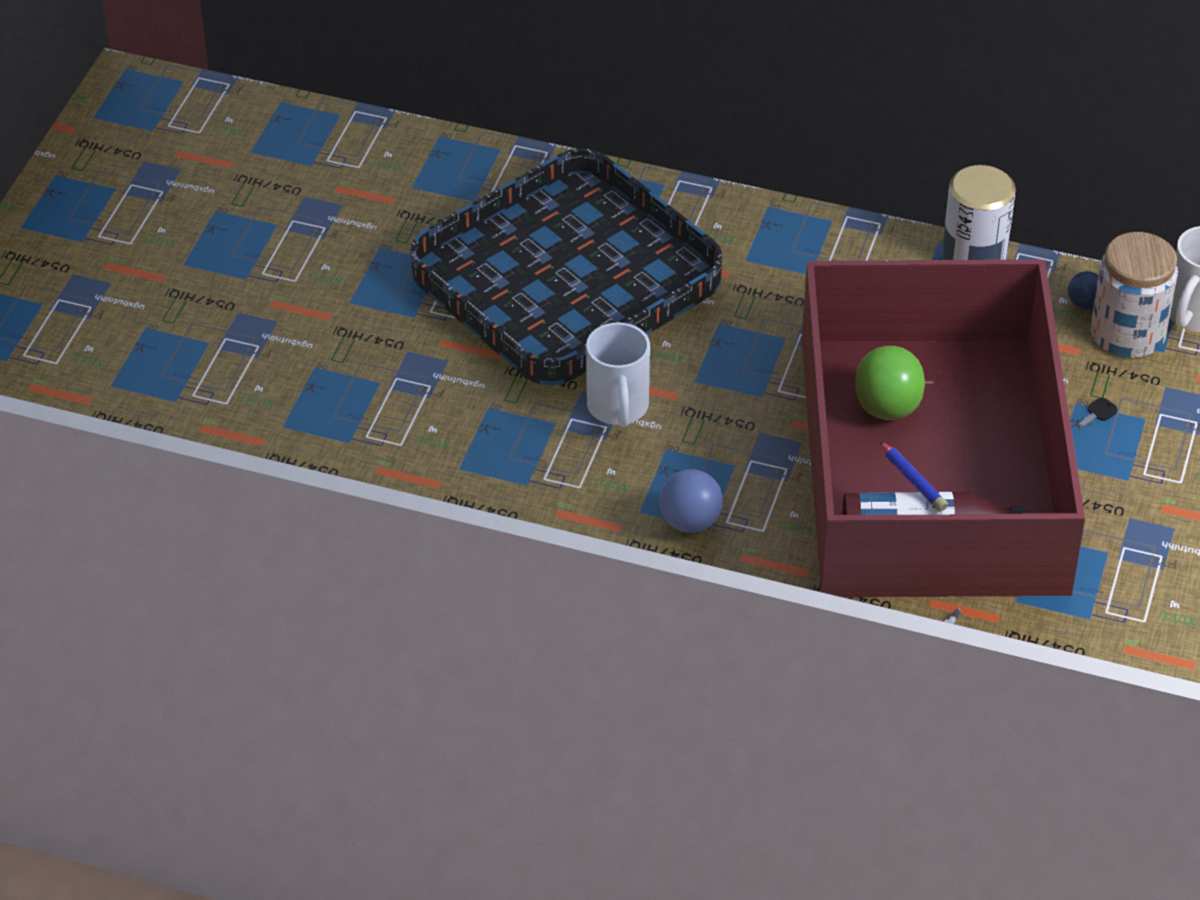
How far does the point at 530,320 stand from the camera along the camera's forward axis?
137.94 inches

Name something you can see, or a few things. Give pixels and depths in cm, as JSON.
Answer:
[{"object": "mug", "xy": [618, 373], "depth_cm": 333.9}]

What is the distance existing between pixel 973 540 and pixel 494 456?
539 mm

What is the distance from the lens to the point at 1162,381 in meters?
3.44

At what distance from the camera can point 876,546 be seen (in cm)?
317.0

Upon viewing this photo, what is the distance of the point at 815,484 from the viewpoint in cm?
329.7

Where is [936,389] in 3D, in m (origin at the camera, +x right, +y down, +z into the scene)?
(0.370, -0.067, 3.430)

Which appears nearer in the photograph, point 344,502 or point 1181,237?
point 344,502

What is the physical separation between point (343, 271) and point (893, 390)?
2.172 ft

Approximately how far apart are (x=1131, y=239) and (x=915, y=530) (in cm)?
48.9

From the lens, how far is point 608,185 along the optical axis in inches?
144.02

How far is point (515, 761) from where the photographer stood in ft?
11.02

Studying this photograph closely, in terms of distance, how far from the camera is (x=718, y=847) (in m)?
3.35

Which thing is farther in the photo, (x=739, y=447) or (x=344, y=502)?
(x=739, y=447)

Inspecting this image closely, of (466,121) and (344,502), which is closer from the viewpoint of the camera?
(344,502)

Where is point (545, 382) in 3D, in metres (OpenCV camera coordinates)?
(-0.060, -0.074, 3.436)

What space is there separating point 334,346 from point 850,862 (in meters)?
0.81

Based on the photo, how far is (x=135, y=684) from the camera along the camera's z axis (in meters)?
3.48
